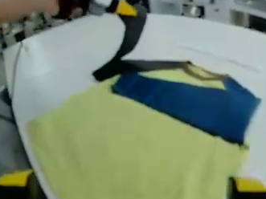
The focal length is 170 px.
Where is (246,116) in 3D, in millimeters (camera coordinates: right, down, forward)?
(215, 33, 266)

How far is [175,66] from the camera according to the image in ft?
1.513

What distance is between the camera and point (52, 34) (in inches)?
47.81

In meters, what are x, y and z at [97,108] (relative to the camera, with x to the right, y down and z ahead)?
(-0.074, 0.020, 0.348)

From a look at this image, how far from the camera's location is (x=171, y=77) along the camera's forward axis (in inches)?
16.20

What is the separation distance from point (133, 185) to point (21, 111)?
1.140ft

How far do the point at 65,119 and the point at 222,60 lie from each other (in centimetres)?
47.8

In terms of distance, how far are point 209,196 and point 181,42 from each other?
58.8cm

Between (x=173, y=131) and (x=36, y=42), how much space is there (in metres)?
1.216

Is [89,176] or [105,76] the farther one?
[105,76]

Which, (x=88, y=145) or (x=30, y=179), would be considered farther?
(x=88, y=145)

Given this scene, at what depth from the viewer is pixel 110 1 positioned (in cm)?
28.6

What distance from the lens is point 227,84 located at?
0.359 m

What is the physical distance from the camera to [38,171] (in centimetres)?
23.0

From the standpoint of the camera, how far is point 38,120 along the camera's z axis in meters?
0.332

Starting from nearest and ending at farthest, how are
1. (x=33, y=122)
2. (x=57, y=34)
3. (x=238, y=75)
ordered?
(x=33, y=122) < (x=238, y=75) < (x=57, y=34)

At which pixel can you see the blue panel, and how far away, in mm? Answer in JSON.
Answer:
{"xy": [194, 103], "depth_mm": 321}

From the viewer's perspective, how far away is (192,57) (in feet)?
1.658
